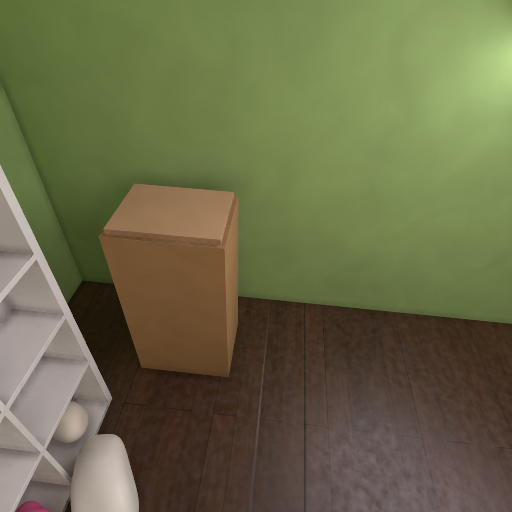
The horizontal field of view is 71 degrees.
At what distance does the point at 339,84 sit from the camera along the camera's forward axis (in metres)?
1.666

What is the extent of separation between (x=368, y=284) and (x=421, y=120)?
3.752 feet

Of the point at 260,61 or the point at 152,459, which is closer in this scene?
the point at 260,61

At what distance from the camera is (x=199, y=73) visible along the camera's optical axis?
169.6cm

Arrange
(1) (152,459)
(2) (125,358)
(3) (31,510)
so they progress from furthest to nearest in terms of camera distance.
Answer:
(2) (125,358) > (1) (152,459) > (3) (31,510)

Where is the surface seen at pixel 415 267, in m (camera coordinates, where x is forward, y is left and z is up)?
(2.351, -1.045, -0.075)

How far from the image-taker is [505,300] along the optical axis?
246.5cm

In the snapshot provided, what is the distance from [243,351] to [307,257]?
75.0cm

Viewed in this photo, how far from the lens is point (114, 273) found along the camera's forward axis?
169.0cm

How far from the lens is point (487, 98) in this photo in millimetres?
1642

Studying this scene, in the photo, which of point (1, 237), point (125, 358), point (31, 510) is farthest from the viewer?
point (125, 358)

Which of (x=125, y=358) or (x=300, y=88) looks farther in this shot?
(x=125, y=358)

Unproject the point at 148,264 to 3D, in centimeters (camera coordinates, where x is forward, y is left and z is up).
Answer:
(162.6, 48.7, -3.9)

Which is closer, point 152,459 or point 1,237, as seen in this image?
point 1,237

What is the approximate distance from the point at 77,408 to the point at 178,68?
5.831ft

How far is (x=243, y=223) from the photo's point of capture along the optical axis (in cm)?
225.6

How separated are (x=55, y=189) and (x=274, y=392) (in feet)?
6.017

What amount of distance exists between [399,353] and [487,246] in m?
0.864

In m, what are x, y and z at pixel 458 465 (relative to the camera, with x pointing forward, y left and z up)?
(1.889, -1.066, -1.103)

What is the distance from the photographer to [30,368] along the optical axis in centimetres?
133.3

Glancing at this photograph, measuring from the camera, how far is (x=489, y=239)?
2149 millimetres

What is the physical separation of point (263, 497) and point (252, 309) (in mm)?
1177

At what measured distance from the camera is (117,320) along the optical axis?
2.507 metres
